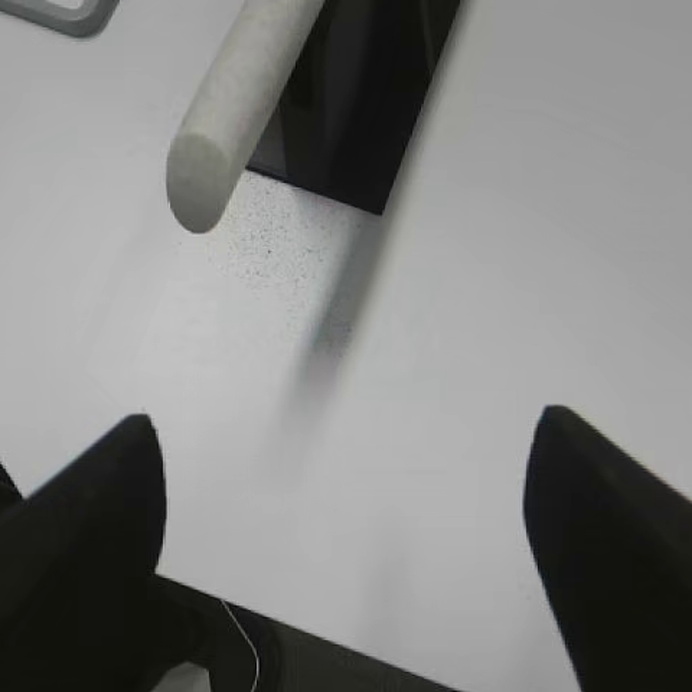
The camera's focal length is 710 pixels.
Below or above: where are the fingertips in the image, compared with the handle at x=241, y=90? Below
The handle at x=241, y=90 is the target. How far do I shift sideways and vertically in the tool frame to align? 1.1in left; 2.0in up
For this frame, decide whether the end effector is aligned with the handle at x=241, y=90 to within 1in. No
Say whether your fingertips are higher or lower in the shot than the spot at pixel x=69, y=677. Higher
